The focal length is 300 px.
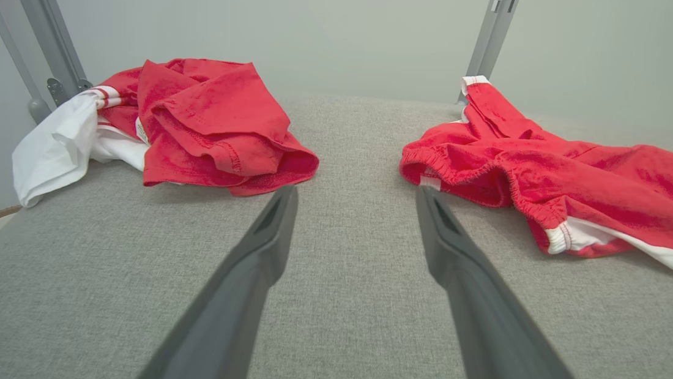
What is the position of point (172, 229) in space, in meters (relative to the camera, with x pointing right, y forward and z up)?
(-0.122, 0.226, -0.030)

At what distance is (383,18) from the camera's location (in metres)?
0.64

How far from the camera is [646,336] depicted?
17.8 centimetres

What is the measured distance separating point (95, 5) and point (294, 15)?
414 mm

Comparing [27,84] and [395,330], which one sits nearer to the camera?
[395,330]

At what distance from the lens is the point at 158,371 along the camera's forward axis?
2.15 inches

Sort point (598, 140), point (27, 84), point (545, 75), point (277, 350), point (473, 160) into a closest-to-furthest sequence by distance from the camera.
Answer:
1. point (277, 350)
2. point (473, 160)
3. point (598, 140)
4. point (27, 84)
5. point (545, 75)

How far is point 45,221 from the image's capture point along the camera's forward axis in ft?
0.75

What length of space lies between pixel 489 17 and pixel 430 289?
2.358 feet

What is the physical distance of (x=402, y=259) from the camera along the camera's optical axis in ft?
0.70

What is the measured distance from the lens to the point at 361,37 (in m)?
0.67

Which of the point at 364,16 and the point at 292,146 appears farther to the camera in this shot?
the point at 364,16

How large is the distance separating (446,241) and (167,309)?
176 millimetres

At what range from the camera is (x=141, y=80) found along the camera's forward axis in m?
0.26

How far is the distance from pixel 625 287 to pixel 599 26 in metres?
0.81

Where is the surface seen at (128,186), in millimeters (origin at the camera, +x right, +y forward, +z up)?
(-180, 260, 3)

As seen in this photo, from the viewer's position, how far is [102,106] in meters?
0.27

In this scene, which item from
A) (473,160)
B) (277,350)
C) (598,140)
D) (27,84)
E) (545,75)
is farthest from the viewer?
(545,75)

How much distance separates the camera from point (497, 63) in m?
0.73

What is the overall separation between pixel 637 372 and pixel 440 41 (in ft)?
2.31

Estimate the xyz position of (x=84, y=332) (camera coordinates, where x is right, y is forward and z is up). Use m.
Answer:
(-0.144, 0.169, -0.082)

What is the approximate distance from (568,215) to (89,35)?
0.91 m

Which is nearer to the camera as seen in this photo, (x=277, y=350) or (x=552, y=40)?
(x=277, y=350)
